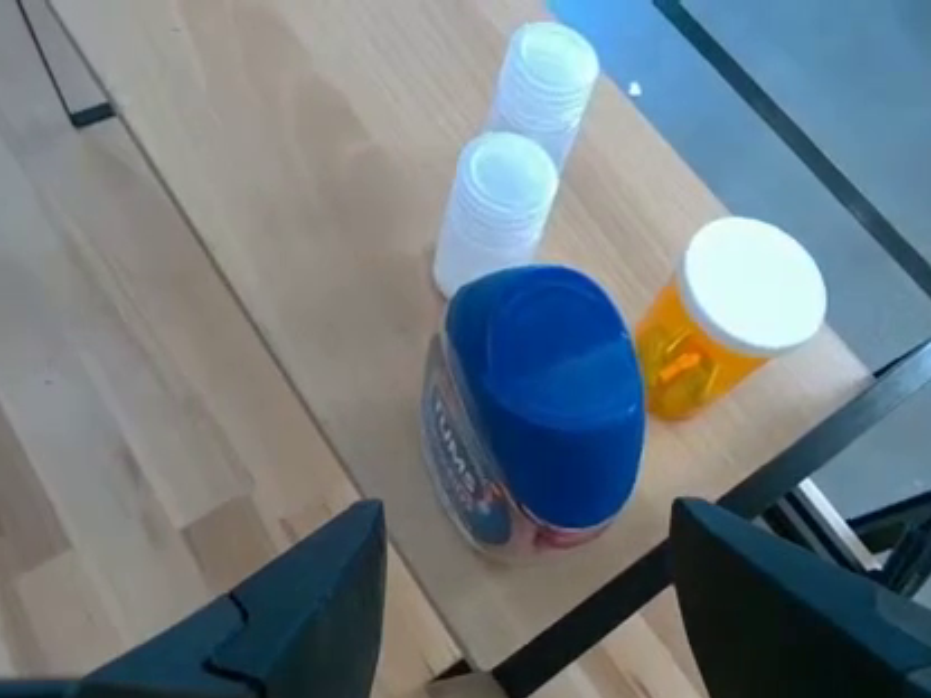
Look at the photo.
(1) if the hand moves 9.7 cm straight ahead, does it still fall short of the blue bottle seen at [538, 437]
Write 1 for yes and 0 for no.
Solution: 0
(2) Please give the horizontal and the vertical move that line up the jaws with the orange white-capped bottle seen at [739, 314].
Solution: right 6.7 cm, up 0.6 cm
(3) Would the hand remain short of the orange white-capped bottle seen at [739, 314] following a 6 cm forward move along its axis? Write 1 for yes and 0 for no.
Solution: 1
